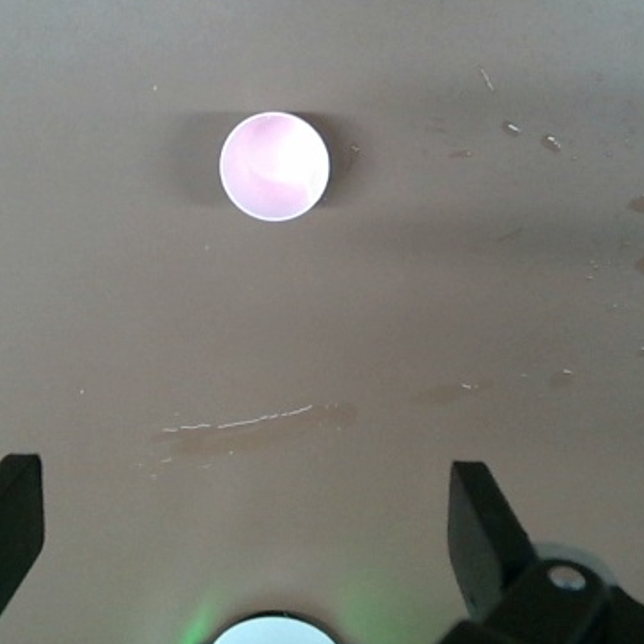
Along the direction of approach, how far does the pink cup at (x=275, y=157) lie ahead of the tips? Roughly is fine.
40 cm
Up or down from the gripper's aim in the wrist cam: how far to the pink cup at (x=275, y=157)? Roughly is fine.
up: 9 cm
